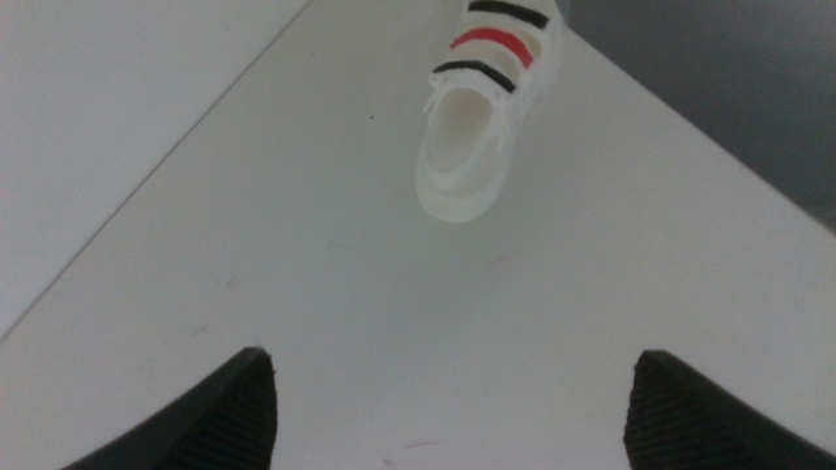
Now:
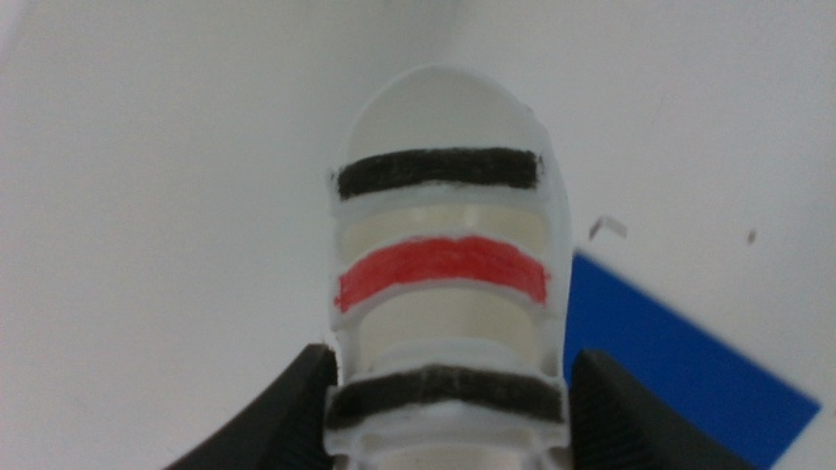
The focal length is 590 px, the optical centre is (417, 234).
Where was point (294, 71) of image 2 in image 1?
out of view
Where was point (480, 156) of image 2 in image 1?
moved
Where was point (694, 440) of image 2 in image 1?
on the gripper
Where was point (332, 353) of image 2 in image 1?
on the gripper
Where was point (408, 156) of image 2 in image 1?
moved
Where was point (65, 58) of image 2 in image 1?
out of view
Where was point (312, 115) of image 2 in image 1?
out of view
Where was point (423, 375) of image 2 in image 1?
moved
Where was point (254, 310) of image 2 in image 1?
out of view
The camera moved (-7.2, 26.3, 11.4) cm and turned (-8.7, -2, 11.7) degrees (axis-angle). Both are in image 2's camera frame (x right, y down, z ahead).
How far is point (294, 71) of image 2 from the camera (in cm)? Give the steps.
Same point in image 1: out of view, so can't triangulate
Depth ≈ 25.9 cm
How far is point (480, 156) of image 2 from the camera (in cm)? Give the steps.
Same point in image 1: it moved, so can't triangulate
Depth ≈ 11.6 cm
